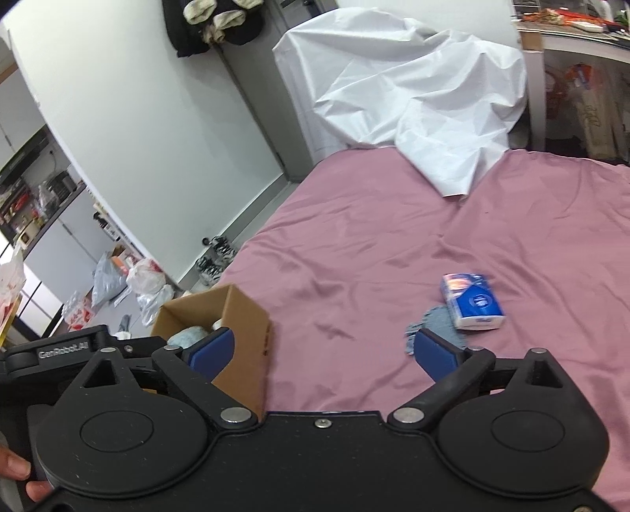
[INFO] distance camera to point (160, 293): 130.5 centimeters
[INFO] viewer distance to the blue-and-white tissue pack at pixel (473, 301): 26.3 centimeters
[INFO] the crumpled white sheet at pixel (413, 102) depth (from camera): 59.2 centimeters
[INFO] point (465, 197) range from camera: 40.0 centimeters
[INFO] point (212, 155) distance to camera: 138.7 centimeters
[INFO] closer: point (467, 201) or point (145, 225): Point (467, 201)
